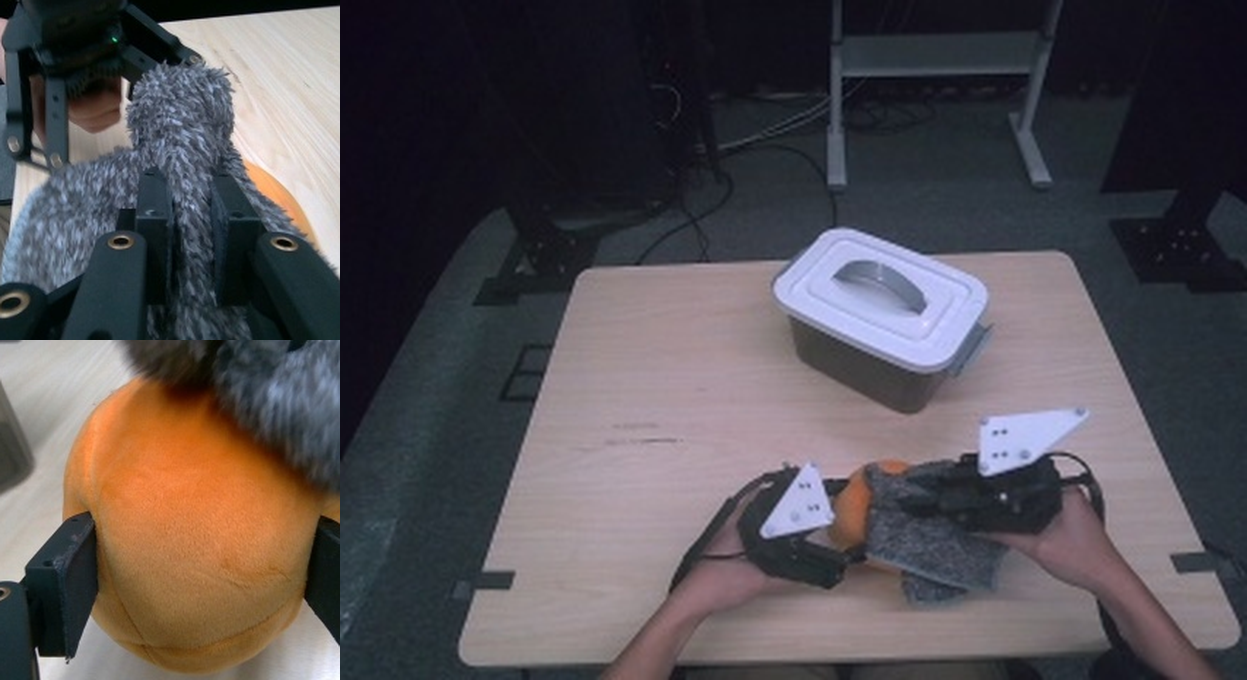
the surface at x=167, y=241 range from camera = 73 mm
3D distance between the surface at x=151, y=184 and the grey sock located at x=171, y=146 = 14 mm
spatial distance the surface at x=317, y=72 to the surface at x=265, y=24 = 157 mm
